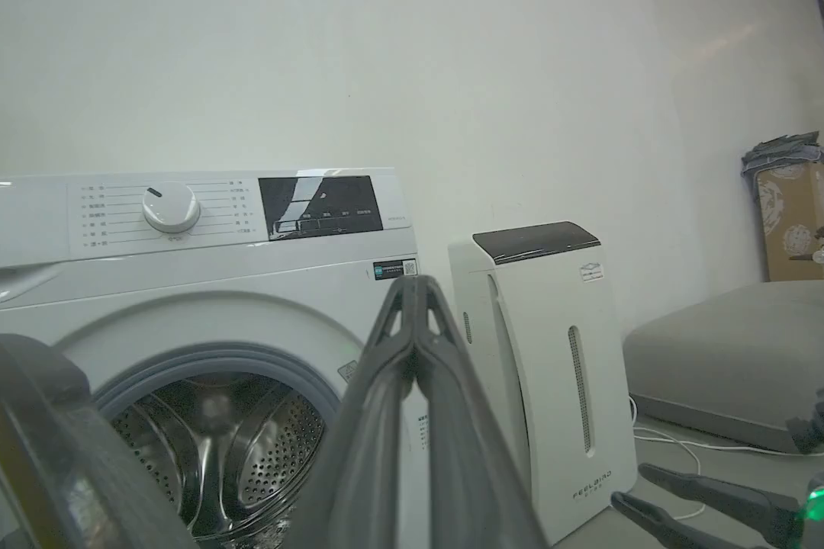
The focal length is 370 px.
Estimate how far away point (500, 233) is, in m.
0.910
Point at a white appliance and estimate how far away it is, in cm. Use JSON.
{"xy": [546, 366], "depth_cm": 83.9}
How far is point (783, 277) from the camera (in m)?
1.735
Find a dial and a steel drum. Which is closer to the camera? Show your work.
Dial: at (171, 207), depth ≈ 40.8 cm
Steel drum: at (226, 457), depth ≈ 74.7 cm
Comparison: 40.8 < 74.7
Closer: dial
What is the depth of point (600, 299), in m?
0.930
